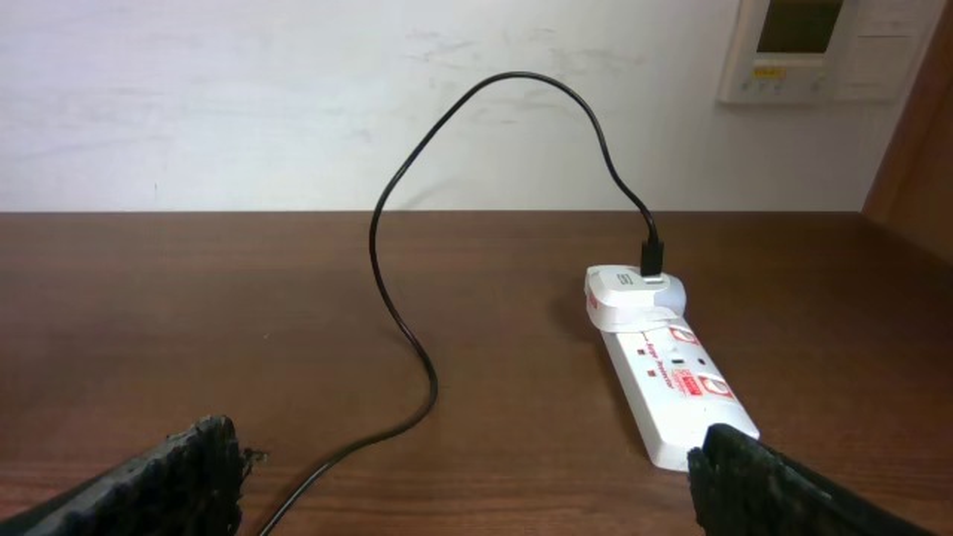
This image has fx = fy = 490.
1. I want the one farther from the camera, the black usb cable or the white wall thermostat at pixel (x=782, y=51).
the white wall thermostat
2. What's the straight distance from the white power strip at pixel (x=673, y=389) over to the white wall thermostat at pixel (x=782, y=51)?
17.7 inches
